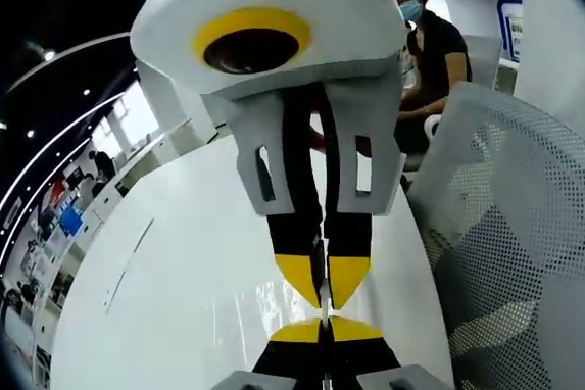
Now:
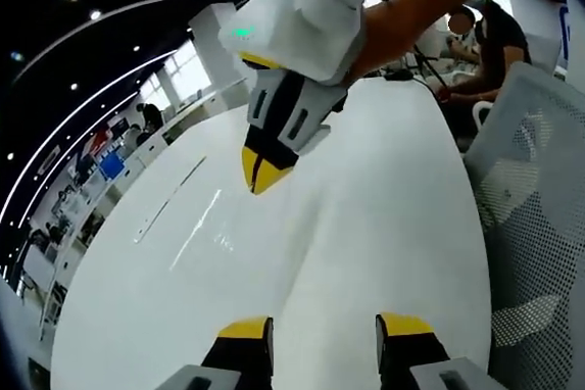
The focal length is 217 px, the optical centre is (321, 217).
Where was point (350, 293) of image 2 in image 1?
hidden
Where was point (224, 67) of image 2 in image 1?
[170, 109]
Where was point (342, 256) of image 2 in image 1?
hidden
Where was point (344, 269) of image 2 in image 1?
hidden
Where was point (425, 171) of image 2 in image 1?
hidden
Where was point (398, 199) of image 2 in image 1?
hidden
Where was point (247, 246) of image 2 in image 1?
[204, 323]
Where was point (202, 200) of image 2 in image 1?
[156, 270]
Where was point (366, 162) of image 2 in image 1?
hidden
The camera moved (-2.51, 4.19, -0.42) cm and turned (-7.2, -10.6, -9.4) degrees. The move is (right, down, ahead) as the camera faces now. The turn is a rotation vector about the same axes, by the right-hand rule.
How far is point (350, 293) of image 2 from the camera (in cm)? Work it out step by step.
Match in image 1: hidden, so can't triangulate
Depth by eye ≈ 17.9 cm
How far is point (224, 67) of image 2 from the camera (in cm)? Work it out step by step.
Match in image 1: (170, 109)
Lens distortion: too large to triangulate
Depth by eye ≈ 329.1 cm
